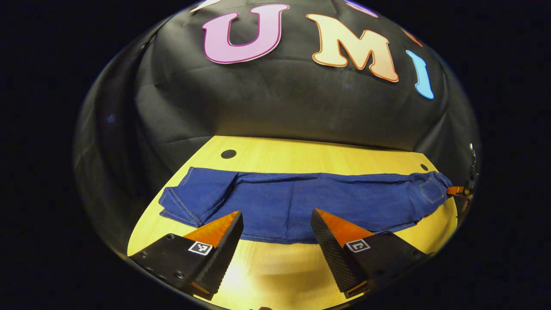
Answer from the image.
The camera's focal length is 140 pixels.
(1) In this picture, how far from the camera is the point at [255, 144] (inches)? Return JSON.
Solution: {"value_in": 19.3}
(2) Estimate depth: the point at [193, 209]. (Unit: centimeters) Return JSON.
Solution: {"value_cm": 23.4}
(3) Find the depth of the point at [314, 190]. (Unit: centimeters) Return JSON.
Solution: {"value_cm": 30.4}
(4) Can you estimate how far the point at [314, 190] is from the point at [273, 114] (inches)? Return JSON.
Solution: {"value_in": 11.9}
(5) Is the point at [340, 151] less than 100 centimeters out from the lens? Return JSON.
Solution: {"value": true}
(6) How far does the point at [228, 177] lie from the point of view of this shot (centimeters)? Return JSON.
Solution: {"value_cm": 32.7}
